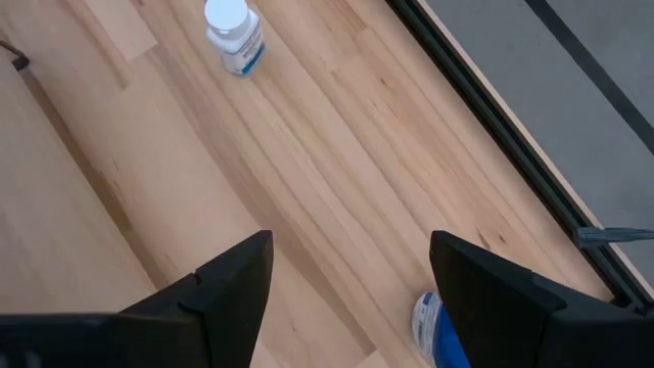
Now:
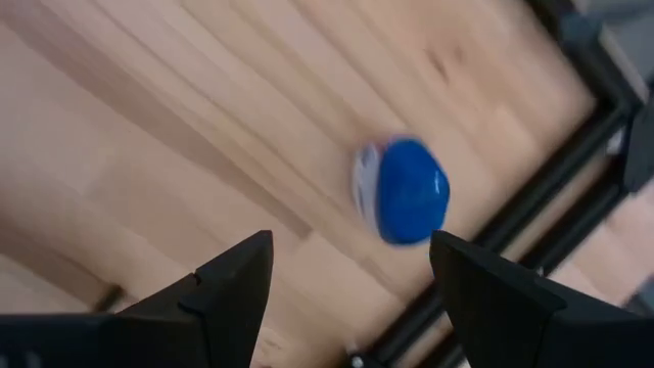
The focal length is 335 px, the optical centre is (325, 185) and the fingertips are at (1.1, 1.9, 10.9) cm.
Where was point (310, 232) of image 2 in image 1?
[373, 351]
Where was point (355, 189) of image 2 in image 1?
[414, 325]
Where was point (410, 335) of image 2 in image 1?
out of view
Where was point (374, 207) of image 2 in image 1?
[434, 339]
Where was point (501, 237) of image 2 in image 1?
out of view
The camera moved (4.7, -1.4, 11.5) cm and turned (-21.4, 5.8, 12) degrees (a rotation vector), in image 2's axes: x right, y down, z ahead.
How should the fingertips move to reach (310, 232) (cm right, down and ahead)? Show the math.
Match in image 1: (373, 351)
Lens distortion: small
With the camera's turn undone = (373, 351) rotated by (21.4, -5.8, -12) degrees = (353, 205)
Shift in x = 353 - 310 = 43 px
Pixels from centre = 353 - 325 = 28 px
Depth = (focal length * move right - pixels from centre * move ahead) / shift = (335 * 4.7 - 28 * 11.5) / 43 = (1574.5 - 322) / 43 = 1252.5 / 43 = 29.1 cm
Right of the camera = (x - centre x) * depth / focal length = (310 - 325) * 29.1 / 335 = -1.3 cm
Down from the camera = (y - centre y) * depth / focal length = (232 - 185) * 29.1 / 335 = 4.1 cm
Offset = (right, down, depth) - fingertips = (-1.3, 4.1, 29.1) - (1.1, 1.9, 10.9) = (-2.4, 2.2, 18.2) cm
Is that point where the fingertips would close? no
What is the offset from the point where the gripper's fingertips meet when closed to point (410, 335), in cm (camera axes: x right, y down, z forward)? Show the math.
Match in image 1: out of view, so can't triangulate
Estimated depth: about 30.3 cm
Right of the camera: about 7.8 cm
Down from the camera: about 13.7 cm
Offset = (right, down, depth) - fingertips = (7.8, 13.7, 30.3) - (1.1, 1.9, 10.9) = (6.7, 11.8, 19.4) cm
Is that point where the fingertips would close? no
